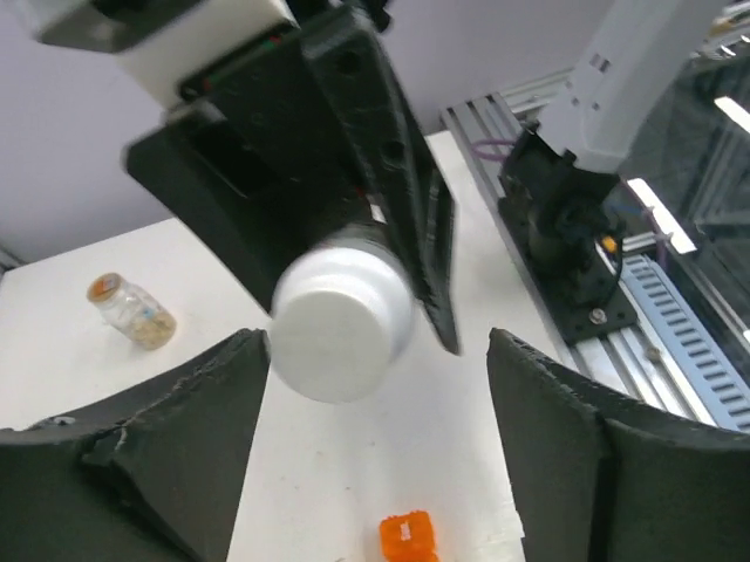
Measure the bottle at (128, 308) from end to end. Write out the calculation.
Actual size ≈ 10.4 cm
Opposite edges: (92, 282), (170, 338)
Size in pixels = √((170 − 92)² + (338 − 282)²) = 96 px
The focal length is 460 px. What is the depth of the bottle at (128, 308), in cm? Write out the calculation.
Distance = focal length × actual size / size in pixels = 460 × 10.4 / 96 = 49.8 cm
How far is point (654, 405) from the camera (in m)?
0.379
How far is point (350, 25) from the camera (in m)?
0.139
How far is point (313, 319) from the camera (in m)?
0.139
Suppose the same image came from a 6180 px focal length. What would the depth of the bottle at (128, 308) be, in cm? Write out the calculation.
Distance = focal length × actual size / size in pixels = 6180 × 10.4 / 96 = 669.5 cm
